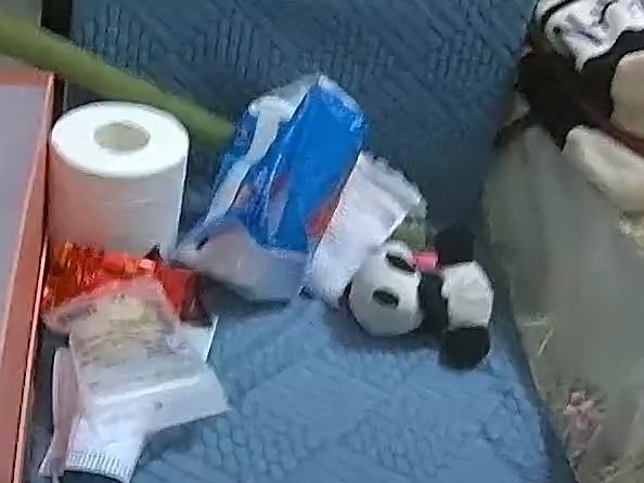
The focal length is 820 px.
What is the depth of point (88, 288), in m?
0.519
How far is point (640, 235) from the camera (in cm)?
51.2
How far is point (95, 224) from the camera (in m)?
0.529
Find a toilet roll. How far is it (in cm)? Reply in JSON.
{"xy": [119, 157], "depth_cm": 52.1}
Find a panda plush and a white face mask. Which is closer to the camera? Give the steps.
Panda plush: at (402, 289), depth: about 55.5 cm
White face mask: at (107, 446), depth: about 43.4 cm
Comparison: 43.4 < 55.5
Closer to the camera: white face mask
